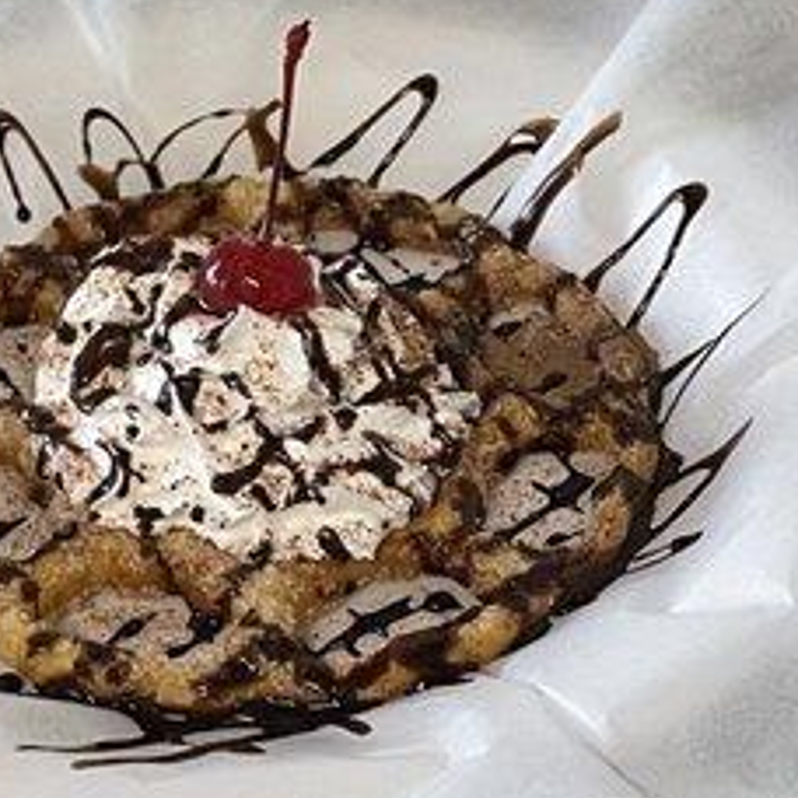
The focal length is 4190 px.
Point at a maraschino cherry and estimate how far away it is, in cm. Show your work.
Position in the image: (264, 253)
Edge pixels: (253, 309), (302, 22)
Span in the image = √((302 - 253)² + (309 - 22)²) = 291 px
Physical span ≈ 5.1 cm
Distance from the camera = focal length · physical span / span in the image = 4190 · 5.1 / 291 = 73.4 cm
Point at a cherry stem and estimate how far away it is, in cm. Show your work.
Position in the image: (285, 120)
Edge pixels: (267, 239), (299, 22)
Span in the image = √((299 - 267)² + (239 - 22)²) = 219 px
Physical span ≈ 3.9 cm
Distance from the camera = focal length · physical span / span in the image = 4190 · 3.9 / 219 = 74.6 cm
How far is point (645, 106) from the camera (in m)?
0.797
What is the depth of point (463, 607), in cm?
71.9
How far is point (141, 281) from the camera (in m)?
0.752
